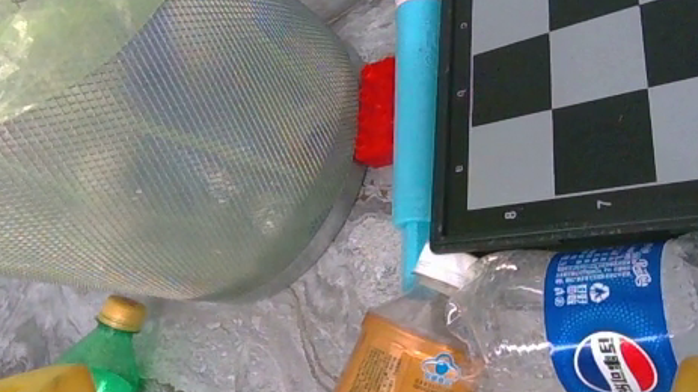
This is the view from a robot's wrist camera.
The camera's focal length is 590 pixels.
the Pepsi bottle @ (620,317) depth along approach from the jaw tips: 0.085 m
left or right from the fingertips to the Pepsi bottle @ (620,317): right
